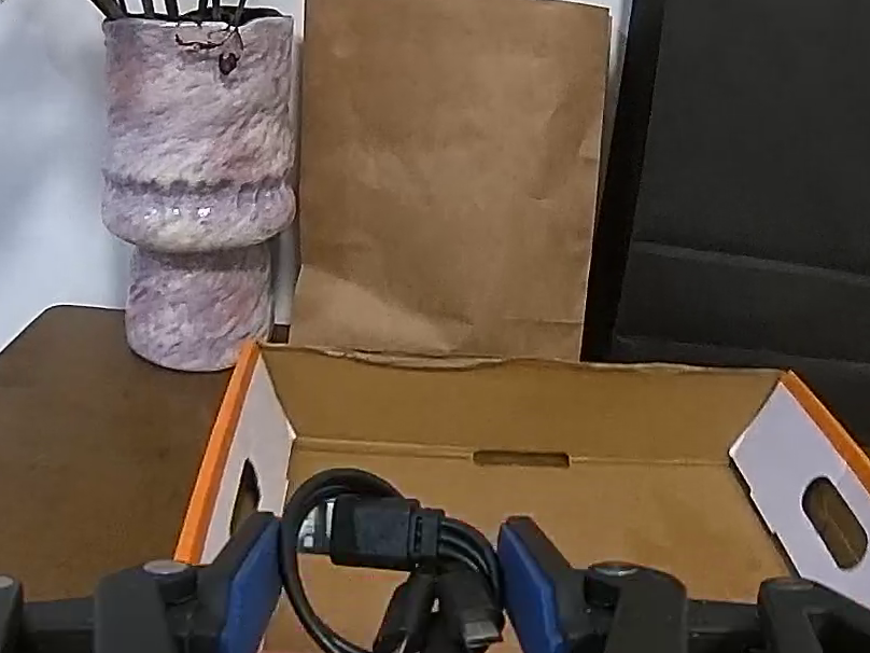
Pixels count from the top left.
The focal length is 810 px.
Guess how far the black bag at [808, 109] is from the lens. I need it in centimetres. 43 centimetres.
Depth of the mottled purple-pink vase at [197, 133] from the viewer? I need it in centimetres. 46 centimetres.
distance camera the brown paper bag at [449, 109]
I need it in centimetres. 50 centimetres.
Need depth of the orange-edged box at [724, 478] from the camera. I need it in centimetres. 46 centimetres.
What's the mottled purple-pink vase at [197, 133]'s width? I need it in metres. 0.13 metres.
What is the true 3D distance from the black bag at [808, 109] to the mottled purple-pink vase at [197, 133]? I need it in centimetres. 37 centimetres.
